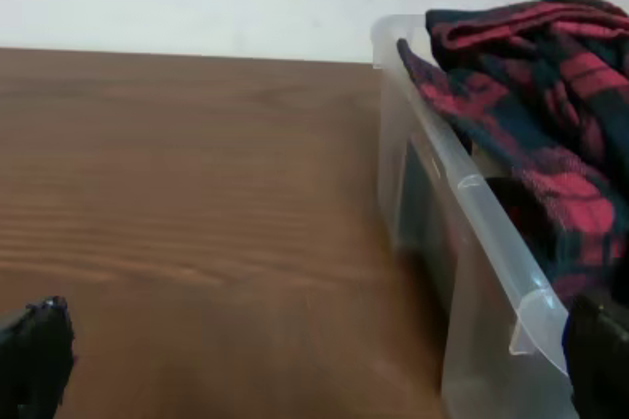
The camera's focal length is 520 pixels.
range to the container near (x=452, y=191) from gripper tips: 12 cm
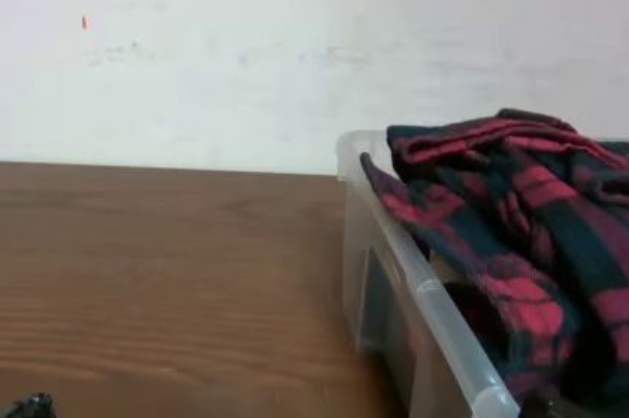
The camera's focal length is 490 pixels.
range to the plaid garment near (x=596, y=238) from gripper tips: 17 cm
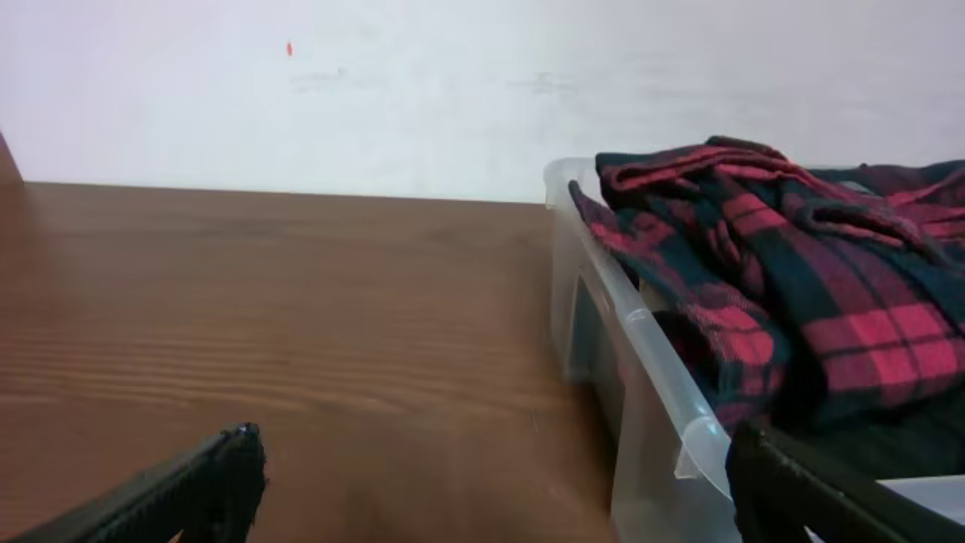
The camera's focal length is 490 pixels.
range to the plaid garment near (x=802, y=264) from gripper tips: 17 cm
